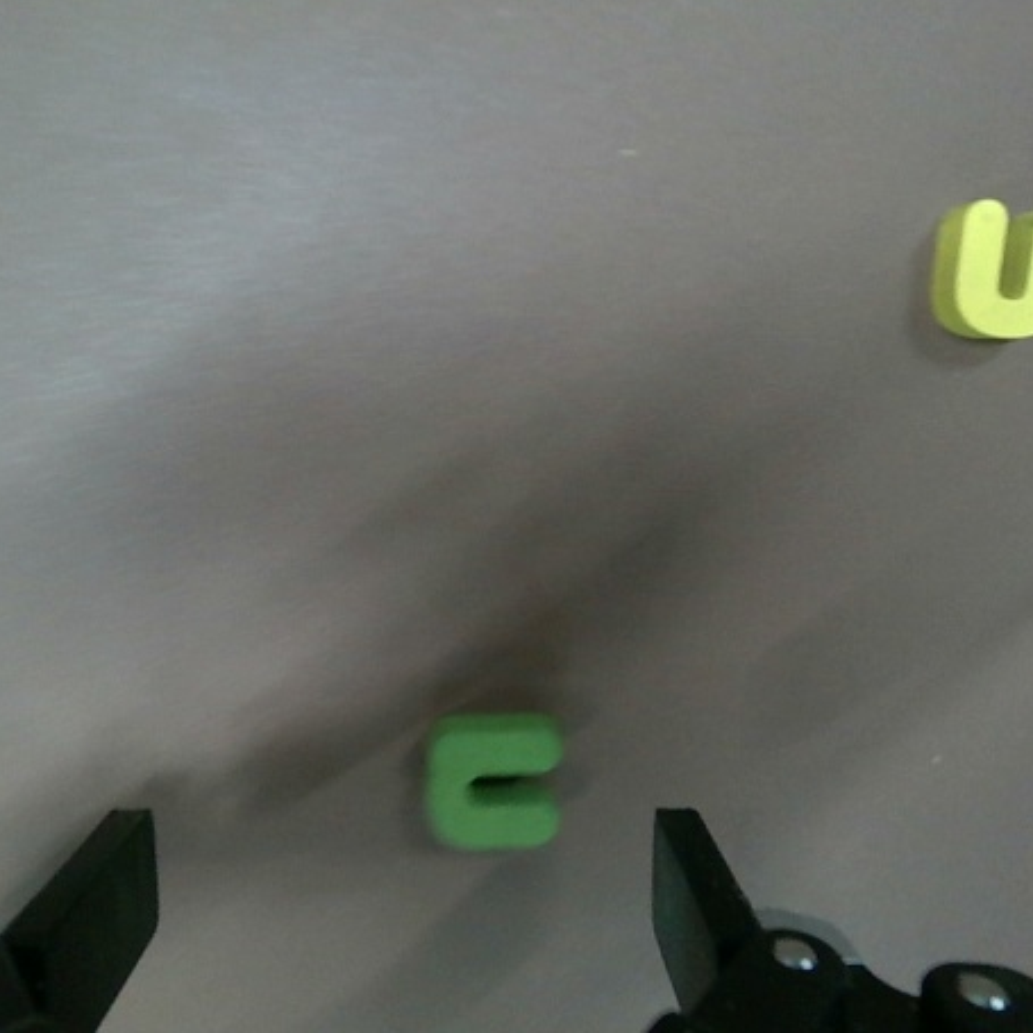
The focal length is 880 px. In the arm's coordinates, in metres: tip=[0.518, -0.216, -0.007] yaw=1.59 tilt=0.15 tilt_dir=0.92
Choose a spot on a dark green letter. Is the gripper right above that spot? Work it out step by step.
Dark green letter: at (496, 782)
Where the gripper would land: (405, 824)
Offset right in the picture ≈ 0.017 m
Offset up in the picture ≈ 0.008 m
Picture right, in the arm's axes = (cos(yaw), sin(yaw)) = (cos(1.59), sin(1.59)) = (-0.019, 1.000)
Picture up, in the arm's axes = (-sin(yaw), cos(yaw)) = (-1.000, -0.019)
Move = offset right * picture right + offset up * picture up = 0.017 * (-0.019, 1.000) + 0.008 * (-1.000, -0.019) = (-0.008, 0.017) m
Target = tip + move = (0.518, -0.216) + (-0.008, 0.017) = (0.510, -0.199) m
Length of the move = sqrt((-0.008)^2 + 0.017^2) = 0.019 m
Lined up (within 0.02 m)? 0.019 < 0.02, so yes
